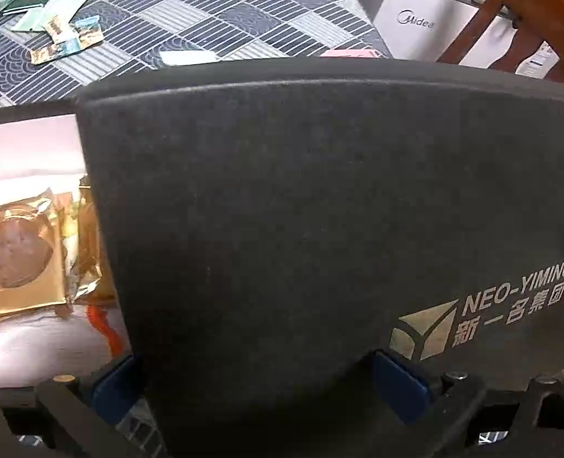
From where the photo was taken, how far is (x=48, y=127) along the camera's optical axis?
266mm

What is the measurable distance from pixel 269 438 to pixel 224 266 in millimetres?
73

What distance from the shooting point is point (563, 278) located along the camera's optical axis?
172 millimetres

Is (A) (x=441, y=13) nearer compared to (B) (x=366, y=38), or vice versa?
(B) (x=366, y=38)

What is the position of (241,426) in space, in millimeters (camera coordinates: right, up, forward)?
(-13, -69, 131)

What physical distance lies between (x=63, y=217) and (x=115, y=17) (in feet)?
1.19

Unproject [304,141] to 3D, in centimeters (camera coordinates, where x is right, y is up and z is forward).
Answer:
(0.6, 2.2, 10.2)

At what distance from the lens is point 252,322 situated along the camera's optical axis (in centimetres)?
11.8

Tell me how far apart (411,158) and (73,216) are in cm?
24.3

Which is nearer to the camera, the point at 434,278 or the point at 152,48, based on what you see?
the point at 434,278

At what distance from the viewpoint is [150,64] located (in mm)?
440

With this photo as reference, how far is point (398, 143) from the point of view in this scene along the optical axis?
4.34 inches

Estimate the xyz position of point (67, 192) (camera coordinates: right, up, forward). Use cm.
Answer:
(-17.2, 3.2, 29.7)

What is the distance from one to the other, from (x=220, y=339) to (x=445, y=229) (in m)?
0.08

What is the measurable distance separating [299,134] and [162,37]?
459 mm

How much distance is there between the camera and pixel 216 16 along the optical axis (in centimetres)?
51.3

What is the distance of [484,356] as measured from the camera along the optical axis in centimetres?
16.7

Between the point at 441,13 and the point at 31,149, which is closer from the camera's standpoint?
the point at 31,149

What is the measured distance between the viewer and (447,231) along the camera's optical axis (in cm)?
12.9

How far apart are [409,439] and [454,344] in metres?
0.10

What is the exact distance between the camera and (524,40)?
23.04 inches

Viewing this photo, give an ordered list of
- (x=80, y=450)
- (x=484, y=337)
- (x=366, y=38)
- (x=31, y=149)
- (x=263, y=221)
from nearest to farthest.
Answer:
(x=80, y=450) < (x=263, y=221) < (x=484, y=337) < (x=31, y=149) < (x=366, y=38)

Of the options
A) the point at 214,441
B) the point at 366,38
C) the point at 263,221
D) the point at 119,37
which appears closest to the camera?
the point at 263,221
